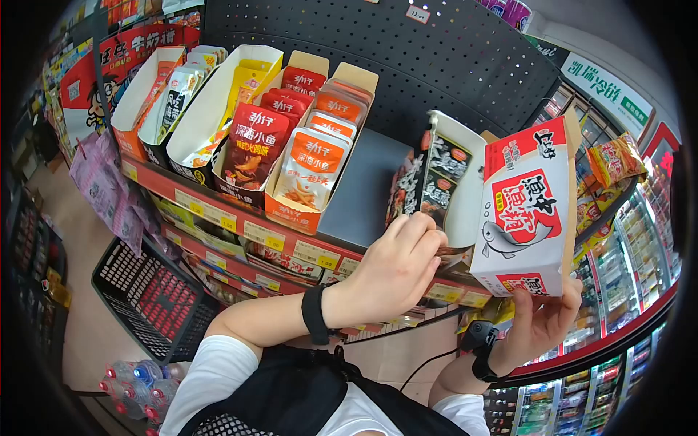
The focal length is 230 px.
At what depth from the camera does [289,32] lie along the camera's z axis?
32.2cm

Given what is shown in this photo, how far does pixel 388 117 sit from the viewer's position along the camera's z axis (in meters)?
0.433

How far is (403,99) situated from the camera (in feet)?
1.297

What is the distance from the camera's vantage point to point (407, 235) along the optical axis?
202 millimetres

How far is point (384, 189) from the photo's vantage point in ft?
1.174

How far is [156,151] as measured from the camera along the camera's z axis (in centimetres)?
22.6

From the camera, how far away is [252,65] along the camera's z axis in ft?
0.987

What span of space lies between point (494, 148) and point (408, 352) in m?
1.501

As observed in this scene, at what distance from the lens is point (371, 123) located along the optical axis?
1.494 feet

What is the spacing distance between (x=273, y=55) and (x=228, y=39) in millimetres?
199

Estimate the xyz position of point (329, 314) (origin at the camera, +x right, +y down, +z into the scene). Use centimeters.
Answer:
(-1.8, 11.1, 20.4)

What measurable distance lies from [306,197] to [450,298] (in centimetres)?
27.2

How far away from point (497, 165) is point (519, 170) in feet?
0.115

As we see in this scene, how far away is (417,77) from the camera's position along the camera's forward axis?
35.2 centimetres

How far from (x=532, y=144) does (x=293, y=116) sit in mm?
300

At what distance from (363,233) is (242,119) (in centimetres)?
21.5

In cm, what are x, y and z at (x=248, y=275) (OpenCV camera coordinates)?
(-23.0, 16.8, 46.8)

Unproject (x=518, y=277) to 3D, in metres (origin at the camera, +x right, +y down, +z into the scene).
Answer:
(0.137, 0.060, 0.134)
